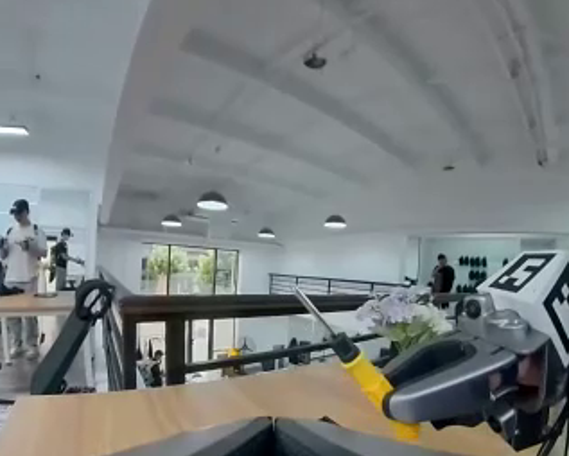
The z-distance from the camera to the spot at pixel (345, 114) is 4393mm.
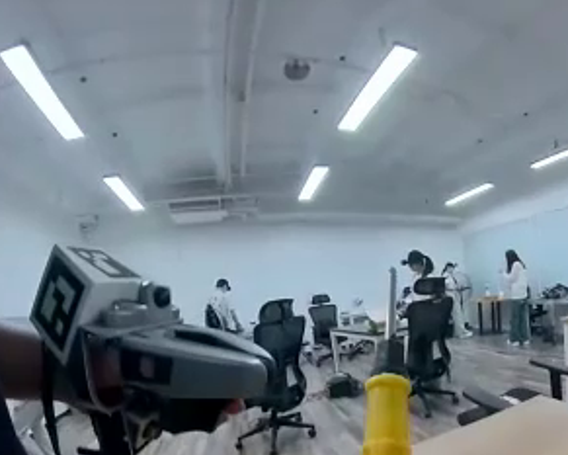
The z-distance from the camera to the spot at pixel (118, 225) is 5930mm.
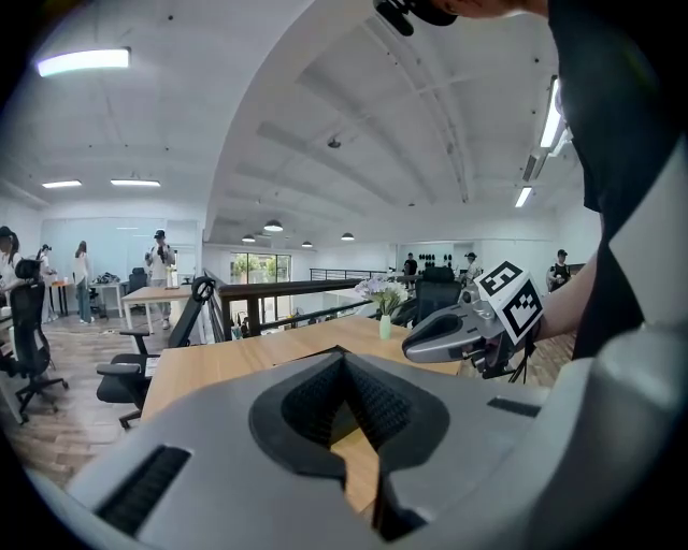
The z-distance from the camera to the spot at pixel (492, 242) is 4106mm.
